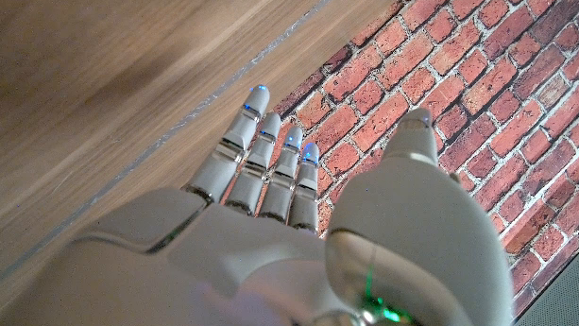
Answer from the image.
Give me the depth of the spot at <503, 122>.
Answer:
Roughly 22.9 inches.
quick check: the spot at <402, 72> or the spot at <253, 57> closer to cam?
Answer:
The spot at <253, 57>.
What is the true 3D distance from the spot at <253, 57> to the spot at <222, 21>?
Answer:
Roughly 3.4 inches.
